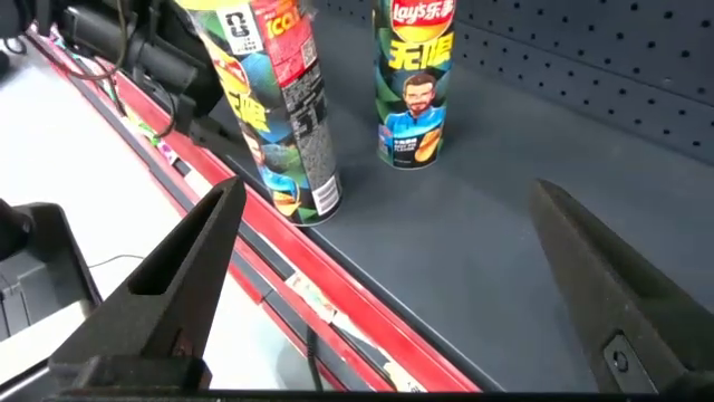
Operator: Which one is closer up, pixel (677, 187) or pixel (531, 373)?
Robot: pixel (531, 373)
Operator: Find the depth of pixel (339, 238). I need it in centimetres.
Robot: approximately 31.2 cm
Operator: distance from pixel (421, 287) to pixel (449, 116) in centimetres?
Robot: approximately 20.3 cm
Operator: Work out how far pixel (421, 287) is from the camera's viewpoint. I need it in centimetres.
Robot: approximately 27.8 cm
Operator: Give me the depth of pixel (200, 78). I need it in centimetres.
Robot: approximately 32.3 cm
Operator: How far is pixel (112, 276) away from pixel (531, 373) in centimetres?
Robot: approximately 155.9 cm
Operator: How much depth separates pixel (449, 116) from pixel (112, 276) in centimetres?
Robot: approximately 99.2 cm
